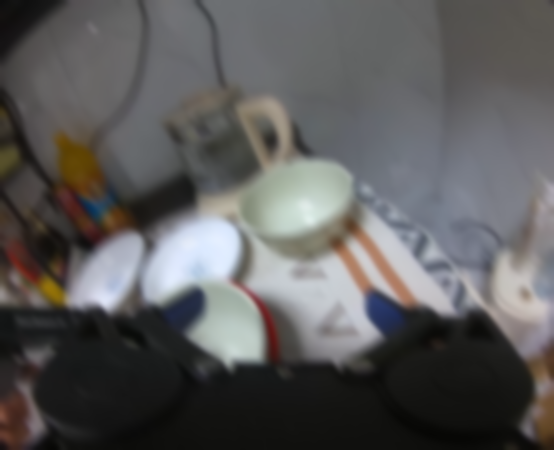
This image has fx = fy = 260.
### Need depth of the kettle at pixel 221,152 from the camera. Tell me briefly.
The depth of the kettle at pixel 221,152 is 0.382 m.

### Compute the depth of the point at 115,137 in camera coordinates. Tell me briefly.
In this image, the depth of the point at 115,137 is roughly 0.455 m.

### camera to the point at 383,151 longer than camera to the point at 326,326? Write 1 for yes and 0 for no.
1

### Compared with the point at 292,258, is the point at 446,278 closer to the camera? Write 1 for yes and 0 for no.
1

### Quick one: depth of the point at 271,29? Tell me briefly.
The point at 271,29 lies at roughly 0.435 m from the camera.

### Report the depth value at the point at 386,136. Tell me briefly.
Seen from the camera, the point at 386,136 lies at a depth of 0.718 m.

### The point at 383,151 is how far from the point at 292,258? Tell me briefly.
The 3D distance between the point at 292,258 and the point at 383,151 comes to 0.570 m.

